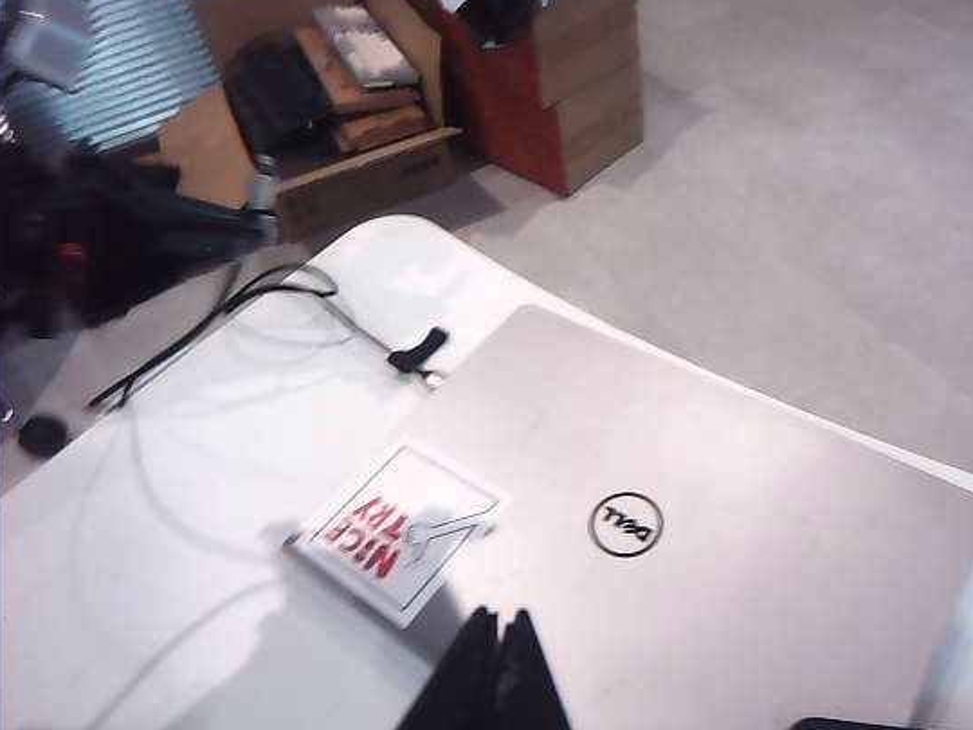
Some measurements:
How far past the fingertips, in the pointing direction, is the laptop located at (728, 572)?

roughly 234 mm

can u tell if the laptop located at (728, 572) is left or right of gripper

right

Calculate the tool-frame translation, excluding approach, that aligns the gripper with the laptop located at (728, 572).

right by 80 mm, then down by 248 mm

